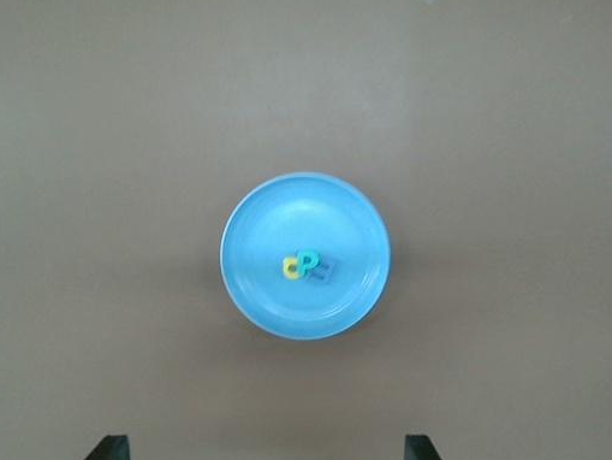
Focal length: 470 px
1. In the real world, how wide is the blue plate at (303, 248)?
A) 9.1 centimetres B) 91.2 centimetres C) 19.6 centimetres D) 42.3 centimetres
C) 19.6 centimetres
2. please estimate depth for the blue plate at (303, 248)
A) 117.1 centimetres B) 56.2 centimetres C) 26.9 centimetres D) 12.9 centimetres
B) 56.2 centimetres
